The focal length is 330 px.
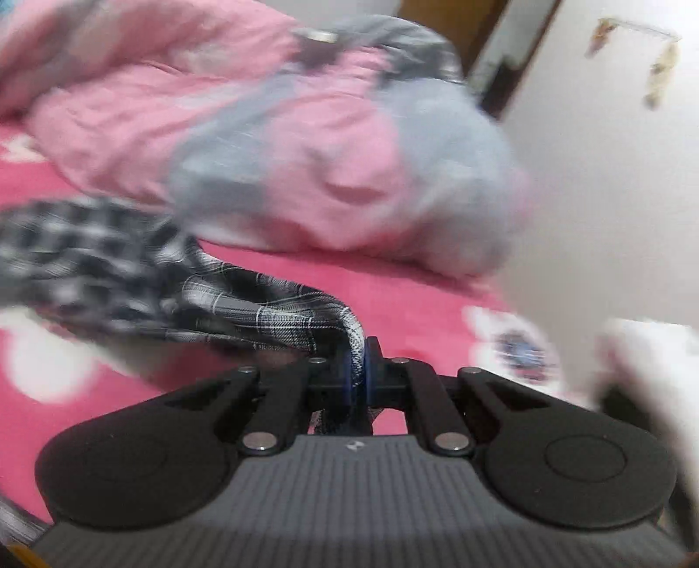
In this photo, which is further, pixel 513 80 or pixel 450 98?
pixel 513 80

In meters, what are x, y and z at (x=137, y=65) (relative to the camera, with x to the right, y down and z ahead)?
(-0.419, -0.407, 0.418)

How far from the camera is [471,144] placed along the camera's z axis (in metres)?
0.408

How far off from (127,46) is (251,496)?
73.9cm

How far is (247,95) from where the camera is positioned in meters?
0.403

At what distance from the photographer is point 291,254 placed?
16.06 inches

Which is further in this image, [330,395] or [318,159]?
[318,159]

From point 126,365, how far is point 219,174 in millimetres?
225

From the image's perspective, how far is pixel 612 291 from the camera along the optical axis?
3.016 ft

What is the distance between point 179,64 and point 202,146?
320 millimetres

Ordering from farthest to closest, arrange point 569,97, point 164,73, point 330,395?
point 569,97 → point 164,73 → point 330,395

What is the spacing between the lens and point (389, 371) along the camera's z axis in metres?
0.101

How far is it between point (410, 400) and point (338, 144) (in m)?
0.344

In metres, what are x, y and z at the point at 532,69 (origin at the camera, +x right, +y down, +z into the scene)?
(1.003, -1.181, 1.368)

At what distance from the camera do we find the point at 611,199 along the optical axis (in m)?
0.953

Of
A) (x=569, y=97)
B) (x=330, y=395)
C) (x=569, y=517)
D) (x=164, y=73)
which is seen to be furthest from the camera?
(x=569, y=97)

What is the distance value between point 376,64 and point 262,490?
566 mm

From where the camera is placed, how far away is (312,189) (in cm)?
36.5

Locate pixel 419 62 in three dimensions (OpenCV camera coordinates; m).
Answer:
(0.120, -0.407, 0.513)

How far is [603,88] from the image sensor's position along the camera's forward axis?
956 mm

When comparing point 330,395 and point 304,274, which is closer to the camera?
point 330,395

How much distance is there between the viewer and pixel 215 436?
5.7cm

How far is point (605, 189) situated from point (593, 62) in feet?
2.337
